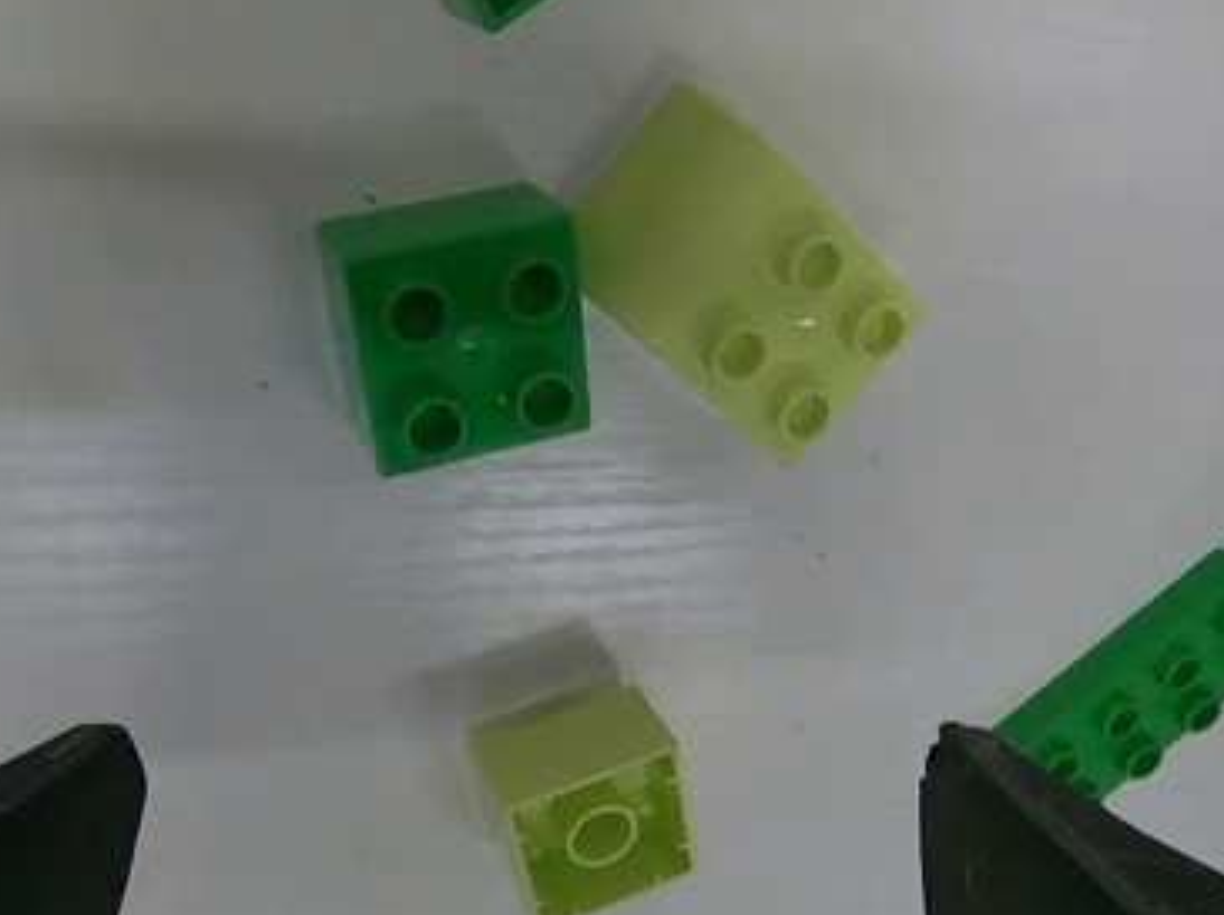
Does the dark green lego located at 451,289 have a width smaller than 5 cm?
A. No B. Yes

B

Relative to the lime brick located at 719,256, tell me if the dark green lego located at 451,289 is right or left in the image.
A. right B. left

B

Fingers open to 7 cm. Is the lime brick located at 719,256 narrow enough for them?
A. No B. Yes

B

